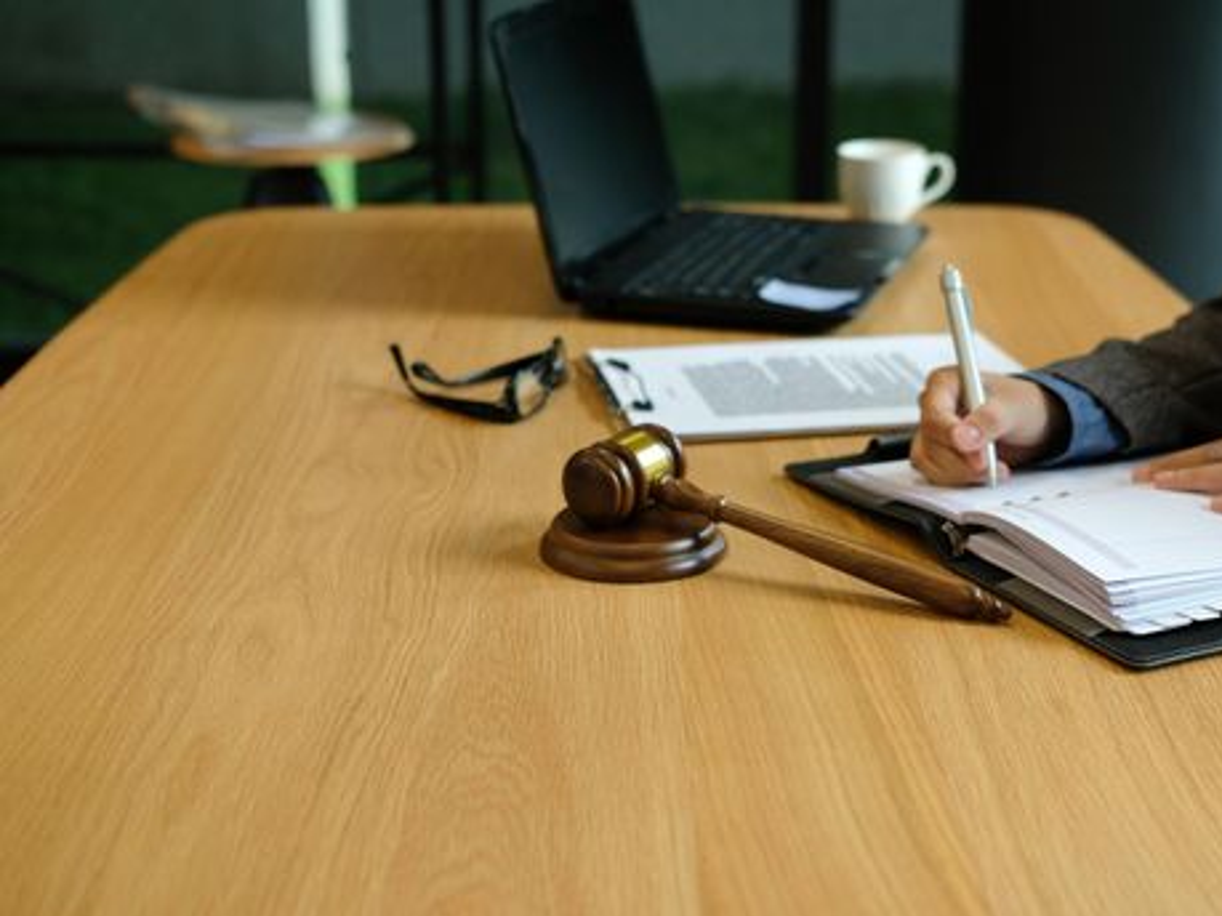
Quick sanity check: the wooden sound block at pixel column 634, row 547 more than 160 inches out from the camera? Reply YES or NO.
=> NO
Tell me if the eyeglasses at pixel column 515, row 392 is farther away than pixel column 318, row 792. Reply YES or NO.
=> YES
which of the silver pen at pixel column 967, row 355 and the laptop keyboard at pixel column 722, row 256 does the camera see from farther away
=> The laptop keyboard is the farther one.
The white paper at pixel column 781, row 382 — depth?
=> Somewhere near 206.7 centimeters.
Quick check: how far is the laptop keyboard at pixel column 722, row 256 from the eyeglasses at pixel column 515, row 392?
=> Just about 43.7 centimeters.
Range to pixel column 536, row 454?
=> Somewhere near 193.0 centimeters.
